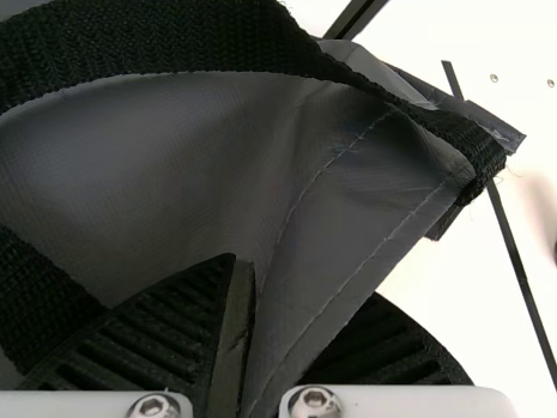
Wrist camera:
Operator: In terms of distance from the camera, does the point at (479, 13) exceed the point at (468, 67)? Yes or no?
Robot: No
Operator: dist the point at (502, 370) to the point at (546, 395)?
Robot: ~7.0 cm
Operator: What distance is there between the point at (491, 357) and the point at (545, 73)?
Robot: ~46.7 cm
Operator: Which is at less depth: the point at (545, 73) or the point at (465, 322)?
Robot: The point at (465, 322)
